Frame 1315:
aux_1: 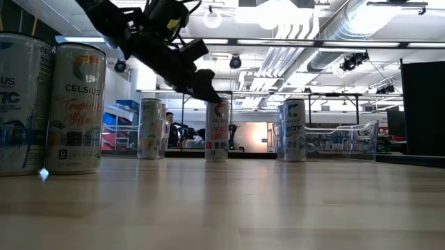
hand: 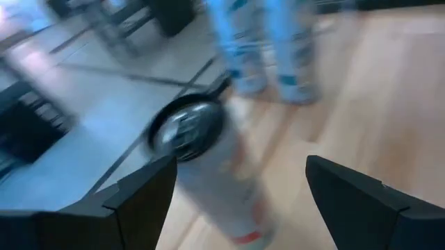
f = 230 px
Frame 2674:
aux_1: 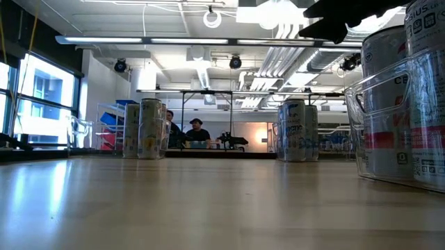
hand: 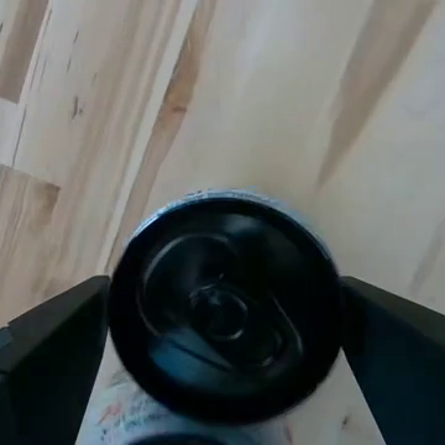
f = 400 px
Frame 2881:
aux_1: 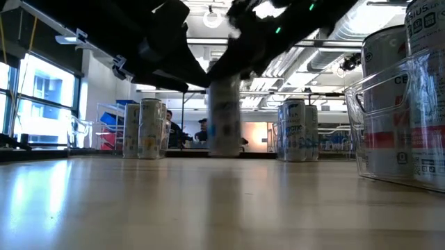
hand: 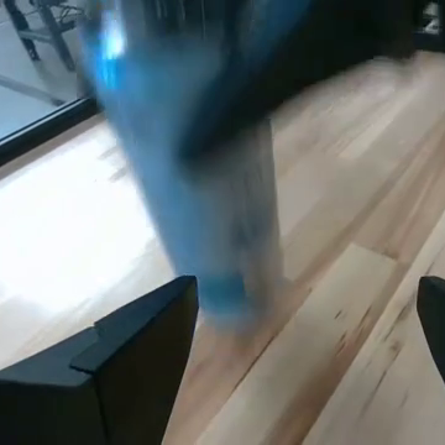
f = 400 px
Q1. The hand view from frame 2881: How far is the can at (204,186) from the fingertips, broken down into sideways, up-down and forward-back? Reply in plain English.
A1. The fingertips need to go 3.4 cm left, 2.2 cm up and 3.2 cm forward.

